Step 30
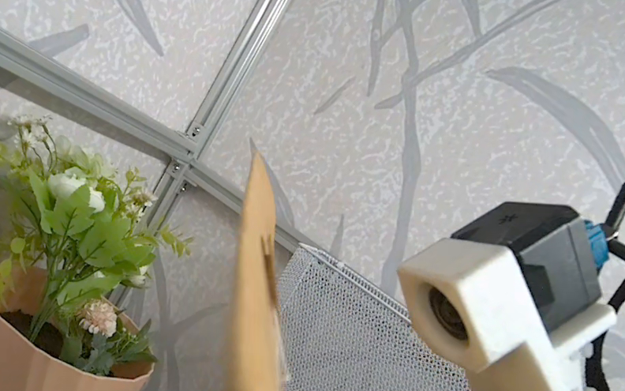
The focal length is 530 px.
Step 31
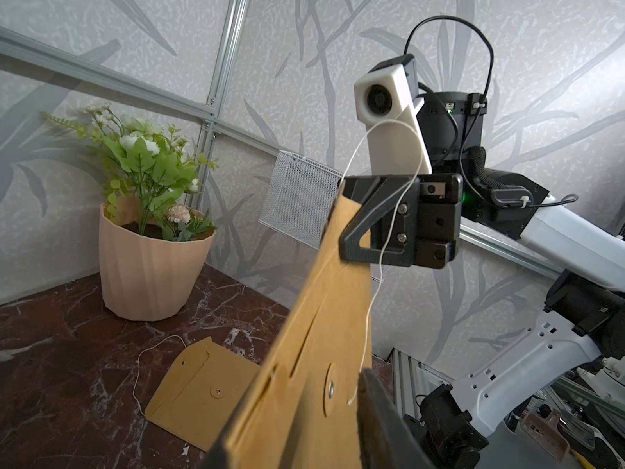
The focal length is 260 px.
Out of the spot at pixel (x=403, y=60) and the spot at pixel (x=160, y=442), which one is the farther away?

The spot at pixel (x=160, y=442)

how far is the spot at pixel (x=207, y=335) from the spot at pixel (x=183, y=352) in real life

2.7 in

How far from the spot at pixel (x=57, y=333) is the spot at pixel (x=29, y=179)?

9.8 in

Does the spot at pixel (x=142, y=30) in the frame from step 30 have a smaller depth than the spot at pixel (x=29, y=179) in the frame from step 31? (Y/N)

N

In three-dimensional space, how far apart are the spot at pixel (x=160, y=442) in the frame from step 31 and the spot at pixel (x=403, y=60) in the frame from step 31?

19.5 in

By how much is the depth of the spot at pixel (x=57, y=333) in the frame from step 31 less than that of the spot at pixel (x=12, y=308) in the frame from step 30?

4.1 in

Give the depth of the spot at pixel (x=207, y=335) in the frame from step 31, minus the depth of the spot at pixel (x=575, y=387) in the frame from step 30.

15.1 in

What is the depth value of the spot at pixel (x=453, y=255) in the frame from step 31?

8.3 in

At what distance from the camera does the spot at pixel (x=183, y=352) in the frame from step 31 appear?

19.2 in

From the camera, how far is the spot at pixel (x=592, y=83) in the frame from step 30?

29.2 in

